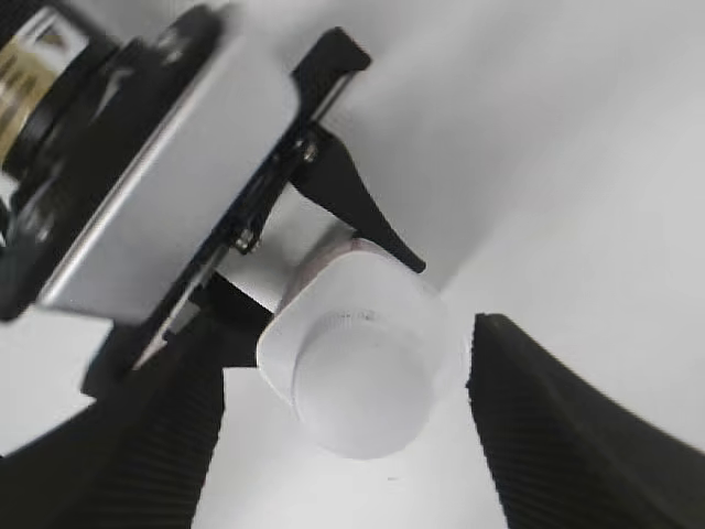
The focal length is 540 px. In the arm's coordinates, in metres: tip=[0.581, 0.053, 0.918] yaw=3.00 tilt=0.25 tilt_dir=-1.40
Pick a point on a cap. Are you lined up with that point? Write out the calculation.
Cap: pixel (358, 391)
Going straight down, the gripper lands at: (353, 329)
Gap right in the image: about 0.002 m
Gap up in the image: about -0.016 m
Image right, in the arm's axes = (cos(yaw), sin(yaw)) = (cos(3.00), sin(3.00)) = (-0.990, 0.141)
Image up, in the arm's axes = (-sin(yaw), cos(yaw)) = (-0.141, -0.990)
Move = gap right * image right + gap up * image up = 0.002 * (-0.990, 0.141) + (-0.016) * (-0.141, -0.990) = (0.000, 0.016) m
Target = tip + move = (0.581, 0.053) + (0.000, 0.016) = (0.581, 0.069) m
Distance to move = sqrt(0.000^2 + 0.016^2) = 0.016 m
Lined up (within 0.02 m)? 0.016 < 0.02, so yes
